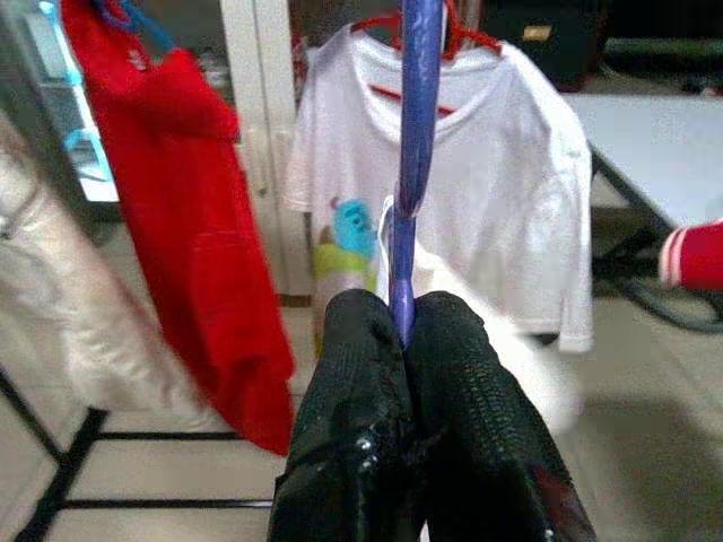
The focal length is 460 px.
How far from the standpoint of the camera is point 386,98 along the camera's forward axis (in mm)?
522

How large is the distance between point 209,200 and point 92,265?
11.9cm

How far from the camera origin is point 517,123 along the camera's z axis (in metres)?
0.458

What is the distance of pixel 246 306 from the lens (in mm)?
459

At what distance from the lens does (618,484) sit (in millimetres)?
922

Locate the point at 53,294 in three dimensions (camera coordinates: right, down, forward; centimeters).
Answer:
(-30.0, 2.6, 44.0)

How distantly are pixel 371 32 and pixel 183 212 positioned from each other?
11.23 inches

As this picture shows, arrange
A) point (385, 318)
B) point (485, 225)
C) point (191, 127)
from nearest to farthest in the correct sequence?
1. point (385, 318)
2. point (191, 127)
3. point (485, 225)

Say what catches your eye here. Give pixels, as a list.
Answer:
- thin purple plastic hanger (415, 134)

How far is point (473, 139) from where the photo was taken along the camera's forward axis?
48.8 centimetres

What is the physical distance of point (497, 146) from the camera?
1.566 feet

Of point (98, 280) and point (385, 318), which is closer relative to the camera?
point (385, 318)

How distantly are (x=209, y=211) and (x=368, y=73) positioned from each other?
24.6cm

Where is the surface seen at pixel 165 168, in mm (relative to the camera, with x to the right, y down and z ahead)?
(-193, -97, 444)

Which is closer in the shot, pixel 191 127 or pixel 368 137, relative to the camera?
pixel 191 127

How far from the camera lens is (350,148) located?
583 millimetres

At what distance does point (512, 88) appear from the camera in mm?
452

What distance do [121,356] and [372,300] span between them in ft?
1.448
